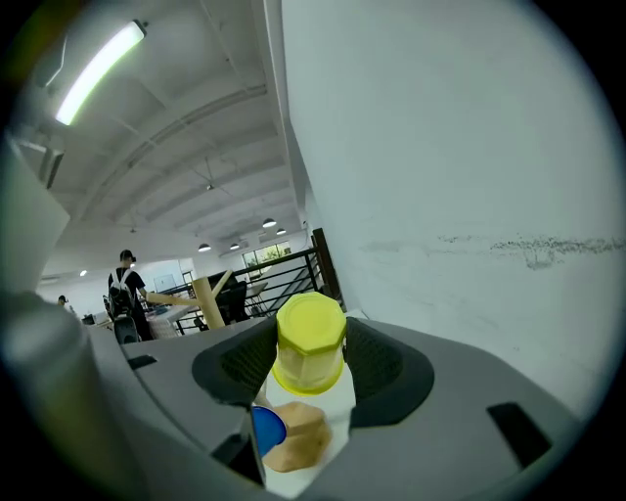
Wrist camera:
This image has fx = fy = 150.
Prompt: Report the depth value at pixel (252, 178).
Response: 389 cm.

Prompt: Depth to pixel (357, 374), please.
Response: 8 cm.

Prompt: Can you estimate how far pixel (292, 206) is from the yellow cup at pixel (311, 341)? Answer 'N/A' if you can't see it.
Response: 493 cm.

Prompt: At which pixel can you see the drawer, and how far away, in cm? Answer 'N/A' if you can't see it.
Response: N/A

